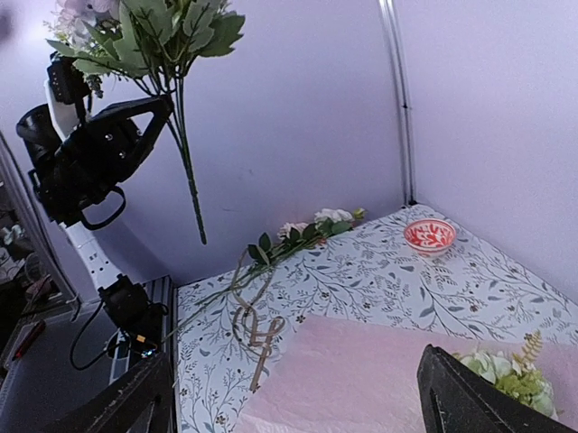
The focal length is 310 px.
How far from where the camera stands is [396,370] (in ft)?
1.34

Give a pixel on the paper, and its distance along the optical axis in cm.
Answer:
[379,379], 40.2 cm

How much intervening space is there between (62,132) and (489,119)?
0.69 metres

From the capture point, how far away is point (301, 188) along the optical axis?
31.06 inches

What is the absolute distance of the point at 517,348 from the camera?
36.3 cm

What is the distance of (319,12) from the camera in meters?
0.62

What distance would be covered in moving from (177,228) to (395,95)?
2.201 ft

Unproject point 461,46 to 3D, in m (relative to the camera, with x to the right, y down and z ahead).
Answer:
(0.356, -0.352, 0.509)

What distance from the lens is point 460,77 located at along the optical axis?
0.55m

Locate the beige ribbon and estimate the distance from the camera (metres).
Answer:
(256, 327), 0.555 metres

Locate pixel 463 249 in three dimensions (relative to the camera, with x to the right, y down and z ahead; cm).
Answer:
(38.8, 7.8, 61.3)

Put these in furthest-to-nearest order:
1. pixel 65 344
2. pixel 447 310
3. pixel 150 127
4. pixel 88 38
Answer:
1. pixel 65 344
2. pixel 447 310
3. pixel 150 127
4. pixel 88 38

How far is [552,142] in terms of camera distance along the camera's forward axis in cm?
38.6

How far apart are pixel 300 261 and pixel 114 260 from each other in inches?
18.95

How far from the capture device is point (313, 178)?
78.6 centimetres

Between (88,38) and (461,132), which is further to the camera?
(461,132)

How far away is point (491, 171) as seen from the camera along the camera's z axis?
553 mm

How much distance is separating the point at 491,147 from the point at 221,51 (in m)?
0.57

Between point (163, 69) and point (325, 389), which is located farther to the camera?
point (325, 389)
